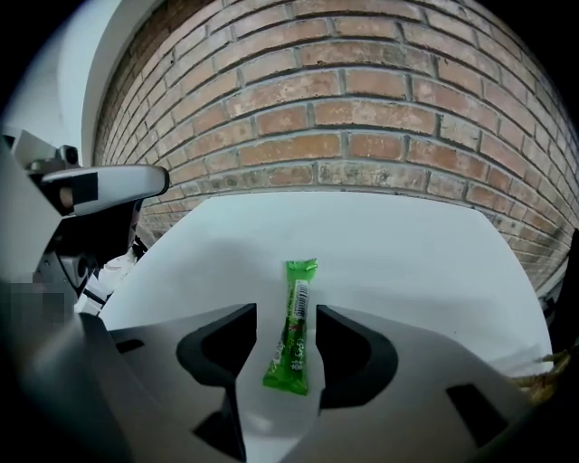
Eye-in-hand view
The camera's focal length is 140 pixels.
<question>distance camera the spot at x=259, y=115
Answer in metres.</question>
<answer>about 0.220 meters</answer>
<question>How far off is the table at x=408, y=244 from whoever took this picture? Answer in metres.</question>
<answer>about 0.154 meters</answer>
<question>Estimate the true distance between the spot at x=259, y=115 and the table at x=408, y=244. Answer in metres.</question>
<answer>about 0.351 meters</answer>
<question>Between the spot at x=265, y=224 and the spot at x=229, y=201, what's the distance? Answer in metres.</question>
<answer>about 0.182 meters</answer>
<question>Is the spot at x=385, y=294 set back farther from the camera than the spot at x=241, y=118? True or false?</question>
<answer>false</answer>
<question>Camera-to-spot at x=229, y=201 range? Answer in metres.</question>
<answer>about 0.350 meters</answer>
<question>Can you tell if the spot at x=265, y=224 is more than 0.2 meters away from the camera? True or false?</question>
<answer>true</answer>
<question>Tell me whether the spot at x=221, y=235 is closer to the camera than the spot at x=310, y=311. True or false?</question>
<answer>false</answer>
